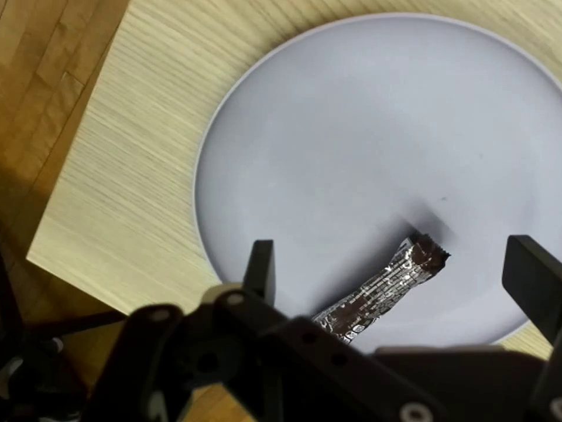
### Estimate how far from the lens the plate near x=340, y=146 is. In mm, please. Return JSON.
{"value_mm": 279}

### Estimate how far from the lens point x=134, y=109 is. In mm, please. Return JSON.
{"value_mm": 297}

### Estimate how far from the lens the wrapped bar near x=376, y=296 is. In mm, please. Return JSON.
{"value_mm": 296}

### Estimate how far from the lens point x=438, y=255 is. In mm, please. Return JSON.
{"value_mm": 277}

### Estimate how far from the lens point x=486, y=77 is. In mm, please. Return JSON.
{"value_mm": 237}

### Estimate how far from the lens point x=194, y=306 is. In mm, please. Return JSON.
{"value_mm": 373}

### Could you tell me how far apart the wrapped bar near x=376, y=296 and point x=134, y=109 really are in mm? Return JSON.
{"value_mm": 210}

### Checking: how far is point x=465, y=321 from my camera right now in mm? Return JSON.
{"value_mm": 322}

